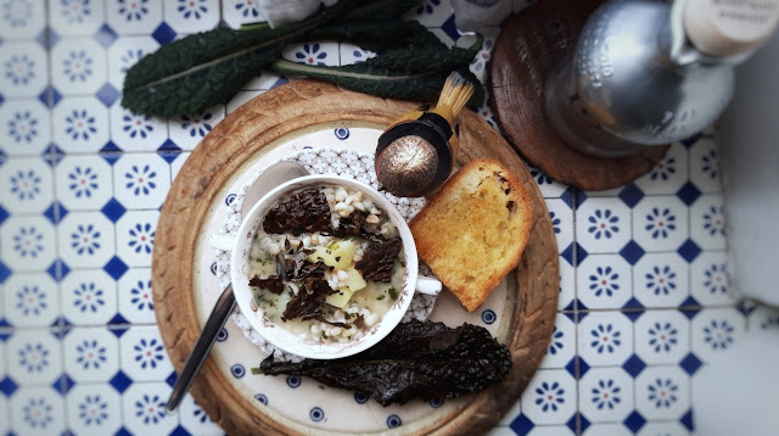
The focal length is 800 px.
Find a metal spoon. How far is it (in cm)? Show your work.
Location: (227, 295)
Opposite edges: (173, 409), (285, 161)
Size in pixels = sqrt((285 - 173)^2 + (409 - 161)^2) = 272 px
Physical size: about 18.4 cm
Distance = focal length * physical size / size in pixels = 800 * 18.4 / 272 = 54.1 cm
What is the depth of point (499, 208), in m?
0.54
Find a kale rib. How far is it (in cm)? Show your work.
Location: (412, 364)
Opposite edges: (253, 372), (509, 357)
Size in pixels = sqrt((509 - 253)^2 + (372 - 357)^2) = 256 px
Physical size: about 17.7 cm
Distance = focal length * physical size / size in pixels = 800 * 17.7 / 256 = 55.3 cm
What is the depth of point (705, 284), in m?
0.60
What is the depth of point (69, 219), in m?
0.59
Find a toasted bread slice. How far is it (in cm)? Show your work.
Location: (474, 229)
Opposite edges: (454, 294), (496, 161)
Size in pixels = sqrt((496 - 454)^2 + (294 - 161)^2) = 139 px
Physical size: about 9.4 cm
Distance = focal length * physical size / size in pixels = 800 * 9.4 / 139 = 54.1 cm
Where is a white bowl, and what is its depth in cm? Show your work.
Location: (289, 336)
Opposite edges: (233, 261), (437, 290)
Size in pixels = sqrt((437 - 233)^2 + (290 - 261)^2) = 206 px
Physical size: about 13.4 cm
Distance = focal length * physical size / size in pixels = 800 * 13.4 / 206 = 52.0 cm
